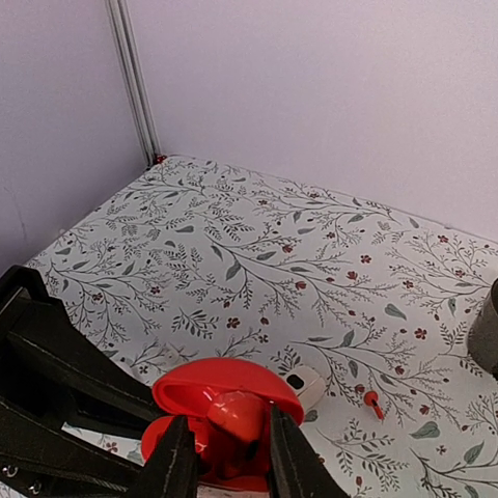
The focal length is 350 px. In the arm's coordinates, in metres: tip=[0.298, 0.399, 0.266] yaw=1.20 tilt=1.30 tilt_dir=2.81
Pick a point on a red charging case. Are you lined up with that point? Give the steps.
Red charging case: at (191, 389)
Spot straight below the gripper: (230, 427)
Error right in the image ≈ -0.012 m
Error up in the image ≈ 0.011 m
Image right, in the arm's axes = (cos(yaw), sin(yaw)) = (cos(1.20), sin(1.20)) = (0.362, 0.932)
Image up, in the arm's axes = (-sin(yaw), cos(yaw)) = (-0.932, 0.362)
Move = error right × image right + error up × image up = -0.012 × (0.362, 0.932) + 0.011 × (-0.932, 0.362) = (-0.015, -0.007) m
New position = tip + move = (0.298, 0.399) + (-0.015, -0.007) = (0.283, 0.392) m
Length of the move = √((-0.015)² + (-0.007)²) = 0.017 m
Lined up (within 0.02 m)? 0.017 < 0.02, so yes
